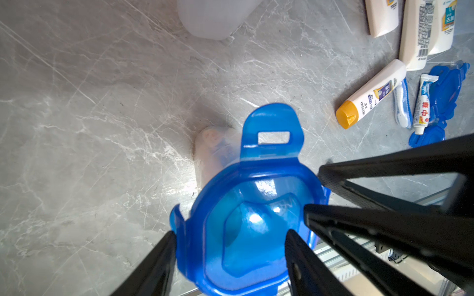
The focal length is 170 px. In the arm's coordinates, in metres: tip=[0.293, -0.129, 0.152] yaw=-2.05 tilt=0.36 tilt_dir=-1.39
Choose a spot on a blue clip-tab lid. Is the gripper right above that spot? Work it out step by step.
Blue clip-tab lid: at (246, 200)
Where the gripper would land: (232, 239)
Gap right in the image ~ 0.005 m
Gap up in the image ~ 0.026 m
Image right, in the arm's axes = (cos(yaw), sin(yaw)) = (cos(-2.05), sin(-2.05)) = (-0.461, -0.887)
Image up, in the arm's axes = (-sin(yaw), cos(yaw)) = (0.887, -0.461)
Move = gap right * image right + gap up * image up = 0.005 * (-0.461, -0.887) + 0.026 * (0.887, -0.461) = (0.021, -0.016) m
New position = tip + move = (0.293, -0.129) + (0.021, -0.016) = (0.314, -0.145) m
Length of the move = sqrt(0.021**2 + (-0.016)**2) = 0.026 m
Lined up (within 0.02 m)? 0.026 >= 0.02, so no
